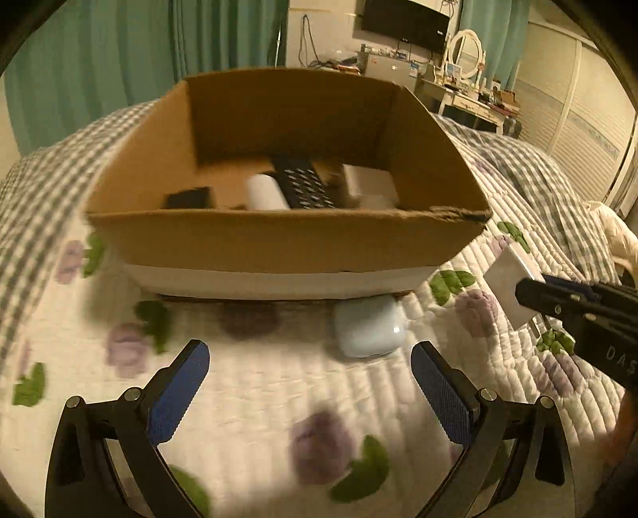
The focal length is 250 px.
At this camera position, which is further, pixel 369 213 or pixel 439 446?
pixel 439 446

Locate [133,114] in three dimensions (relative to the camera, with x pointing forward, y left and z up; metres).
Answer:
(0.286, 0.318, 0.286)

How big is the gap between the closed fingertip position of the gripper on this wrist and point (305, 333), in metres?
0.045

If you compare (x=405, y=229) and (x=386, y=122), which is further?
(x=386, y=122)

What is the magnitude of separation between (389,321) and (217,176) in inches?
8.60

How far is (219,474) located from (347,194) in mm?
235

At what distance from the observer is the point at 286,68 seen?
17.0cm

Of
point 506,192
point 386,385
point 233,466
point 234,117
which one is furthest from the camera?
point 506,192

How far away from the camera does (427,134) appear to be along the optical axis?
6.28 inches

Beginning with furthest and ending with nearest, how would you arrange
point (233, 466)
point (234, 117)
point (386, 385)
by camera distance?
point (234, 117) > point (386, 385) > point (233, 466)

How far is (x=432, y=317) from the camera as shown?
0.177 metres

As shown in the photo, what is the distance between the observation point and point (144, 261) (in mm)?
107

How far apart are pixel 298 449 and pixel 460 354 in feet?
0.441

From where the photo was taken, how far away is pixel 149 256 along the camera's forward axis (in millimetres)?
103

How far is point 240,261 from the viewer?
0.114 meters

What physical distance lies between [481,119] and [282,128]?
8.184 feet

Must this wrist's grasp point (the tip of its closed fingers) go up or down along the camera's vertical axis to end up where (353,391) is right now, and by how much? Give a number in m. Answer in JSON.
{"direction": "down", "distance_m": 0.044}

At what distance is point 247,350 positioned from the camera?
159 millimetres

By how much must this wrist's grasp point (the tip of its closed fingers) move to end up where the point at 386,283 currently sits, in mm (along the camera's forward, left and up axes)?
(22, -50, 28)

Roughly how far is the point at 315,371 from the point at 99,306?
0.586ft

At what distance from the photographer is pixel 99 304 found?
144 mm

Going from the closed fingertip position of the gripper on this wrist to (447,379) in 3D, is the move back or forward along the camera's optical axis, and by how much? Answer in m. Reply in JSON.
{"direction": "back", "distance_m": 0.057}

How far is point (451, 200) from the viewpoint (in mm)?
141

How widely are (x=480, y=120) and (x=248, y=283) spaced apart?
2649mm

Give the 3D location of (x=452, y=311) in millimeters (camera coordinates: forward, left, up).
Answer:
(174, -116, -31)

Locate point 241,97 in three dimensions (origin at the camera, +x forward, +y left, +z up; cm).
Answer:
(19.0, 6.7, 17.4)

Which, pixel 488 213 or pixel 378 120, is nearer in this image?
pixel 488 213
